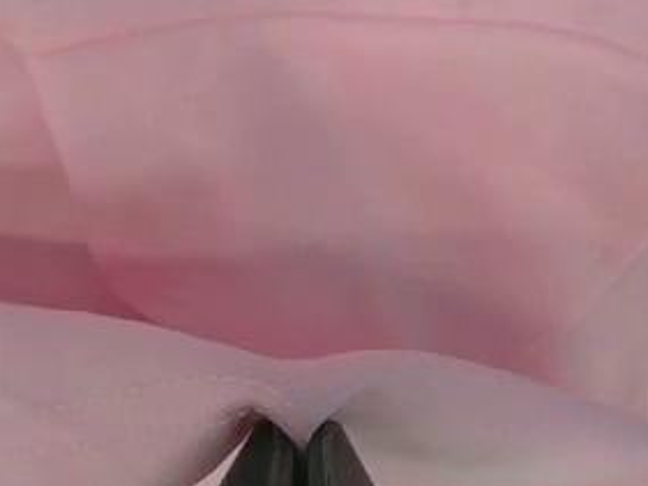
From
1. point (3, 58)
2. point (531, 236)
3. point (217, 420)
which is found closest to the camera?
point (217, 420)

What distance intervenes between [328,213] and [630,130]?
0.262 ft

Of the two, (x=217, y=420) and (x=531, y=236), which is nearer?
(x=217, y=420)

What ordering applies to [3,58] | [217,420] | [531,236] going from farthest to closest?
[531,236] > [3,58] > [217,420]

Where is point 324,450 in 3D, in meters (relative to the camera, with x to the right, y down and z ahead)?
(0.000, 0.028, 0.121)

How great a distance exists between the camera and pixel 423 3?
0.728 feet

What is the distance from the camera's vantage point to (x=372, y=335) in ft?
0.83

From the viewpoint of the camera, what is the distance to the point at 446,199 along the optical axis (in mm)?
242

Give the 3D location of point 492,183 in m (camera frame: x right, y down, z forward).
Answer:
(0.044, -0.015, 0.241)

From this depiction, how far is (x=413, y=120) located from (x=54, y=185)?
0.304 feet

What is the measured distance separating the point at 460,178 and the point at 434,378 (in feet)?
0.36

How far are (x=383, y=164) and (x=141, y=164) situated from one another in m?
0.06

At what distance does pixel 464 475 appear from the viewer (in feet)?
0.50

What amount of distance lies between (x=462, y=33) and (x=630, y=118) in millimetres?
49

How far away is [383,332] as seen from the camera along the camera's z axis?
254mm

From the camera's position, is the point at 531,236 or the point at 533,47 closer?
the point at 533,47

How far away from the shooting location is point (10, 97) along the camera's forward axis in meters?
0.22

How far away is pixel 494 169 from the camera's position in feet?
0.79

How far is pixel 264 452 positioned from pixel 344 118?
0.13 metres

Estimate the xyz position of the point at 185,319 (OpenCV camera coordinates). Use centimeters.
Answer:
(-3.8, 2.1, 24.8)

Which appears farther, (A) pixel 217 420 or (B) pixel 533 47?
(B) pixel 533 47

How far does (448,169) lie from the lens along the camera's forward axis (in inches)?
9.40

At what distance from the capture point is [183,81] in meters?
0.23
